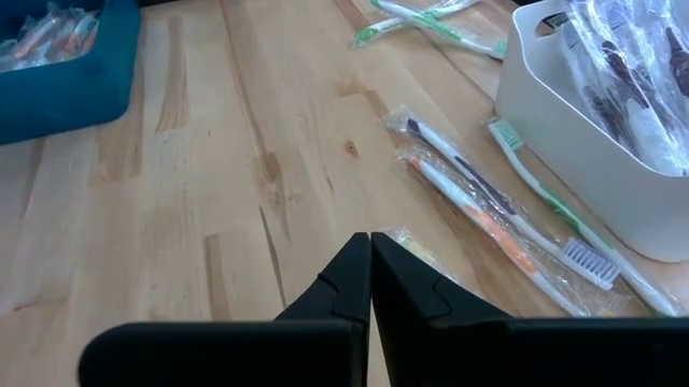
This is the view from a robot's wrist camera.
closer to camera (the toothbrushes at (x=503, y=238) vs point (x=157, y=103)) - the toothbrushes at (x=503, y=238)
point (x=47, y=91) or point (x=465, y=32) farther away - point (x=465, y=32)
real distance point (x=218, y=58) to point (x=47, y=91) - 161 mm
line length the toothbrushes at (x=503, y=238) to point (x=157, y=103) - 333 mm
distance point (x=353, y=134) to point (x=79, y=349) - 238 mm
deeper of point (x=218, y=58) and point (x=79, y=349) - point (x=218, y=58)
point (x=353, y=134) distance from viewpoint - 302 mm
range to point (x=98, y=319) - 214 mm
